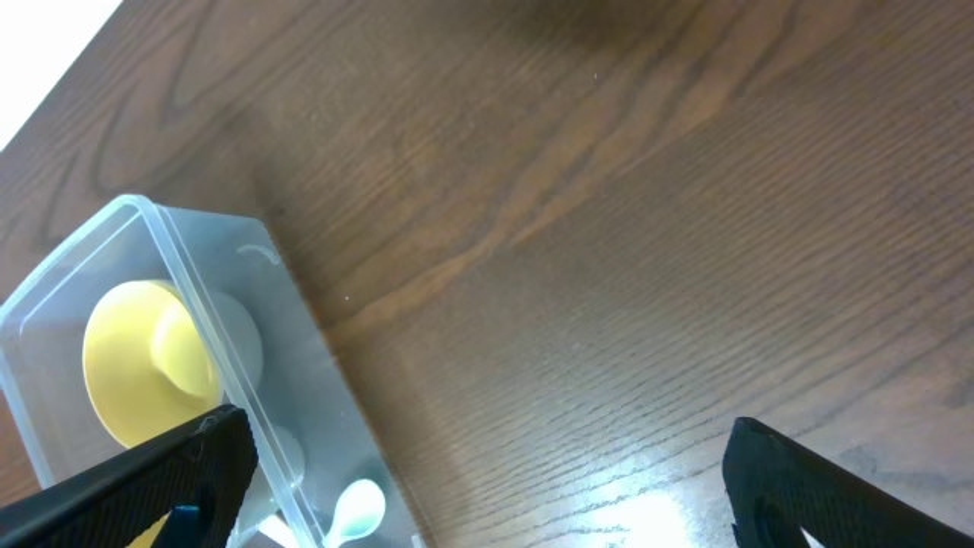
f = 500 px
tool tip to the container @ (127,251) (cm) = 32.6
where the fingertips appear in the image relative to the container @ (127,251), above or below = below
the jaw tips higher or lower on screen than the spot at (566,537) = higher
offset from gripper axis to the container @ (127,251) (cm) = left 23.3 / down 4.9
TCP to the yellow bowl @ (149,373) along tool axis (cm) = 21.6
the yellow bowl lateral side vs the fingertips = left
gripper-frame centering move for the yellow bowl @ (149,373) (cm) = left 24.1 / down 14.1
